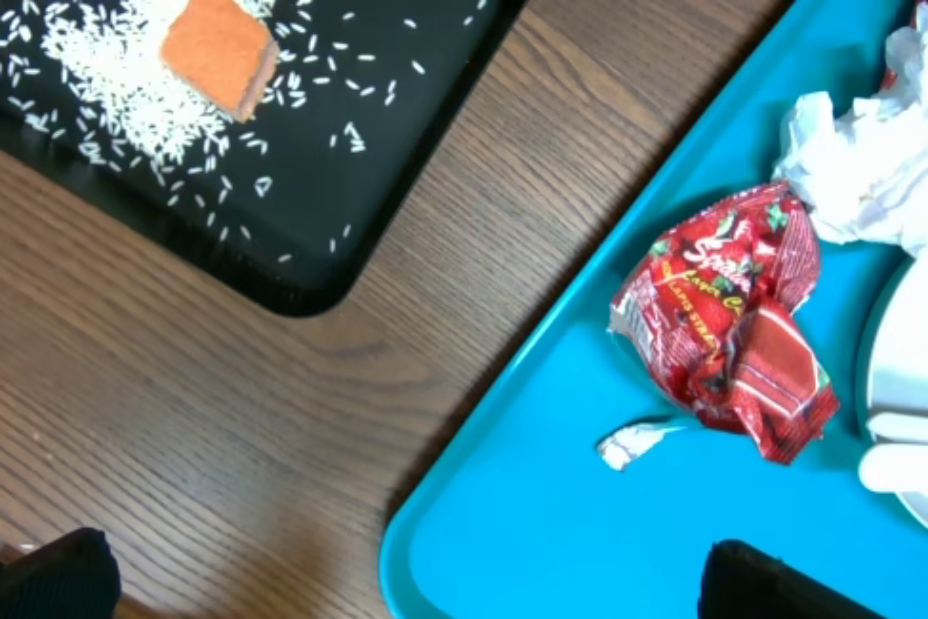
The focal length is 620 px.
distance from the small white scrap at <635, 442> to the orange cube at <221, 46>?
257 millimetres.
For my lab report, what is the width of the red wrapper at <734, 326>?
111 millimetres.
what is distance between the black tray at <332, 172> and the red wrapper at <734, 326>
194 millimetres.
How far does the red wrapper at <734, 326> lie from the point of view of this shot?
275 millimetres.
